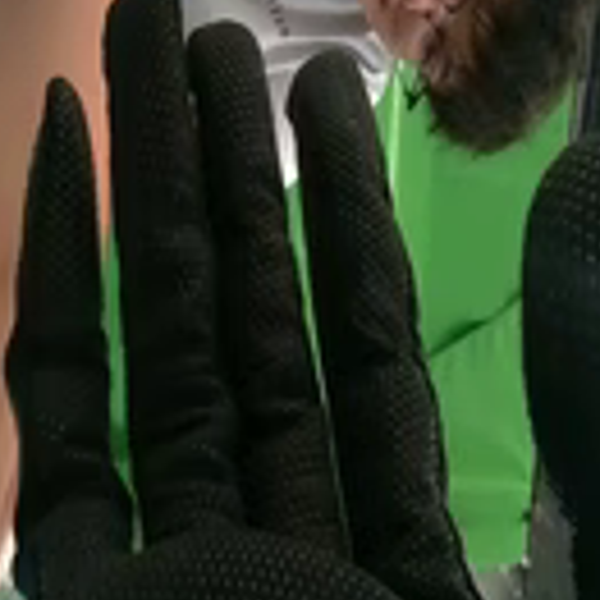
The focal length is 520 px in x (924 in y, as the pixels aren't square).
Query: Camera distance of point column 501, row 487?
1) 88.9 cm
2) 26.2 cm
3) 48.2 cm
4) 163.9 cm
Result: 4) 163.9 cm
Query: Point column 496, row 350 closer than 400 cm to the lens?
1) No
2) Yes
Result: 2) Yes
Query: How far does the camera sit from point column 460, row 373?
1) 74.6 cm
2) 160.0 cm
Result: 2) 160.0 cm
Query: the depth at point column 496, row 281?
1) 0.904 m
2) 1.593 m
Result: 2) 1.593 m
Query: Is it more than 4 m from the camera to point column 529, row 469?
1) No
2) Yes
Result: 1) No
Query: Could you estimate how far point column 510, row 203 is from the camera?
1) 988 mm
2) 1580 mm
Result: 2) 1580 mm
